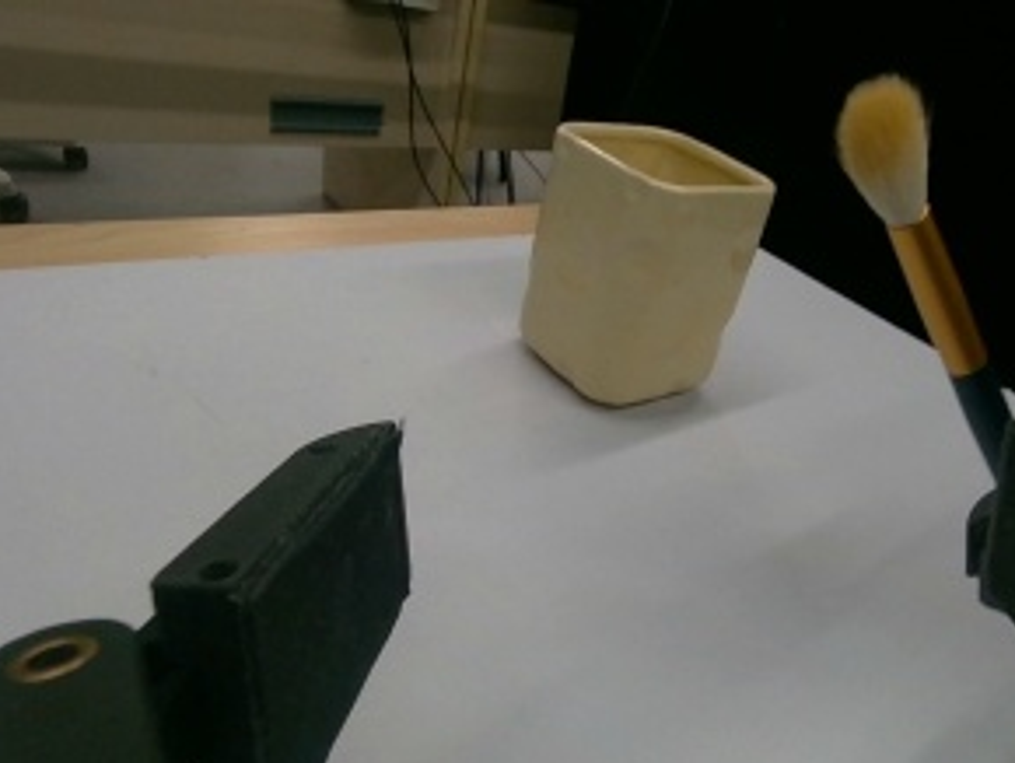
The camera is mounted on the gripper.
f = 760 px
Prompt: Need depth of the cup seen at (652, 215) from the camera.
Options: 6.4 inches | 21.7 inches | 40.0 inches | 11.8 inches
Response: 11.8 inches

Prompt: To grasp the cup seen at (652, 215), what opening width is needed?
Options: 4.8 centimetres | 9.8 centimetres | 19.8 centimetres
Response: 9.8 centimetres

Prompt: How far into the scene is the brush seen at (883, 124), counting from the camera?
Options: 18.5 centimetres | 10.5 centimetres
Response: 10.5 centimetres

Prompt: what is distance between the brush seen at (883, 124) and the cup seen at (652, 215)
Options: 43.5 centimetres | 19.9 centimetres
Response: 19.9 centimetres

